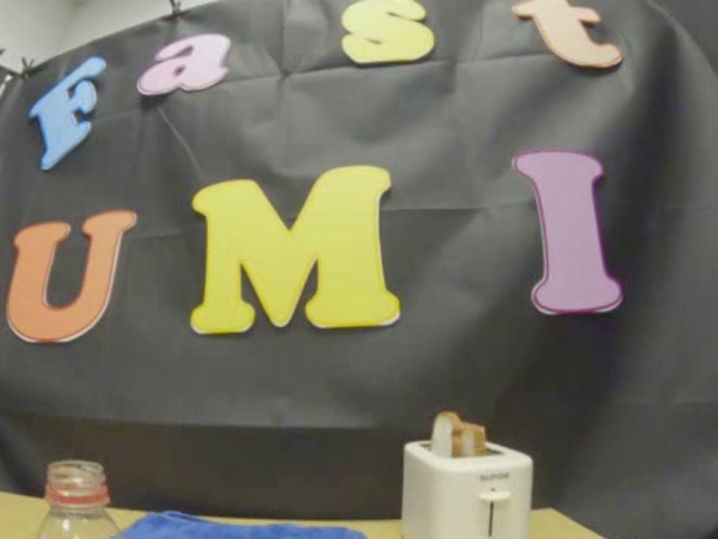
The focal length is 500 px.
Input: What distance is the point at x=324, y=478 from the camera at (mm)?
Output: Roughly 710 millimetres.
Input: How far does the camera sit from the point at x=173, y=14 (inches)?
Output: Roughly 48.4 inches.
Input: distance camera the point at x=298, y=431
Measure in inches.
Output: Roughly 28.4 inches.
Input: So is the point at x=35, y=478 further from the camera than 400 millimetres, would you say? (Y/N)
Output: Y.
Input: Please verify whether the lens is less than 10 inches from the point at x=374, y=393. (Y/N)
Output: N.
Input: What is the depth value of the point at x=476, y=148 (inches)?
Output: Roughly 33.8 inches.
